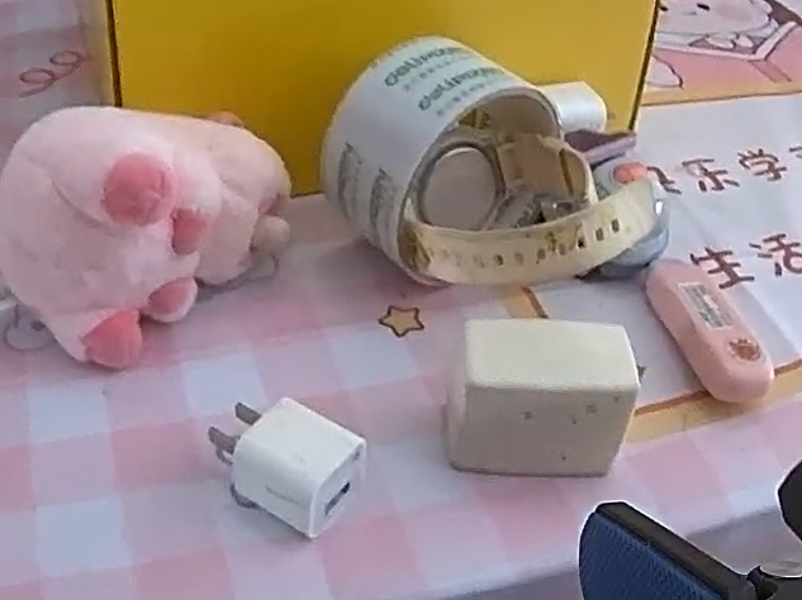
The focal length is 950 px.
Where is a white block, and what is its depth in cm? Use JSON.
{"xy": [541, 400], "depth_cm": 26.7}
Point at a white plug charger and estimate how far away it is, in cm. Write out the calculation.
Position in the image: (294, 470)
Endpoints: (254, 508), (310, 409)
Size in the image = sqrt((310 - 254)^2 + (508 - 409)^2) = 114 px
Actual size: about 3.3 cm
Distance = focal length * actual size / size in the image = 950 * 3.3 / 114 = 27.5 cm
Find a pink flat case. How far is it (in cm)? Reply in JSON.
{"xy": [712, 331], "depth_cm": 31.1}
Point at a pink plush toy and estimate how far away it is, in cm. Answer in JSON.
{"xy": [136, 210], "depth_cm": 28.6}
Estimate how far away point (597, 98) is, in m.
0.387
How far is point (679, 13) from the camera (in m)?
0.574
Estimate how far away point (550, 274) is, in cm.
30.0
